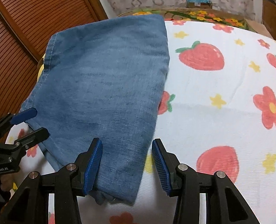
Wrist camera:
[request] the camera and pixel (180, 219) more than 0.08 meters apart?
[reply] no
